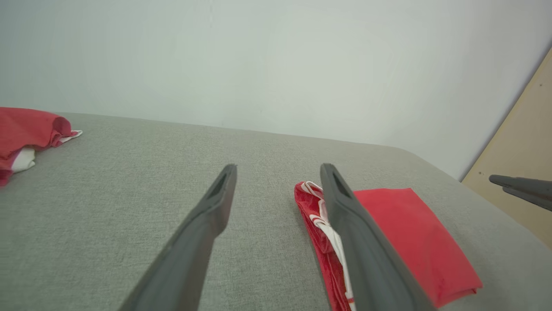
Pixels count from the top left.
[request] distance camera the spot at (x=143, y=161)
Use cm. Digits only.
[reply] 27.1
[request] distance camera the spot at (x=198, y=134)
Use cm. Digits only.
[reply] 38.5
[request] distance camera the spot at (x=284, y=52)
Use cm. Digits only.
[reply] 61.6
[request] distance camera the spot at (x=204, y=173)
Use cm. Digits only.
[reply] 27.8
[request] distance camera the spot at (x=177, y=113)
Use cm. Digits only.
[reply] 62.0
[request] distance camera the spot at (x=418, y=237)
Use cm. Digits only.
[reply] 23.5
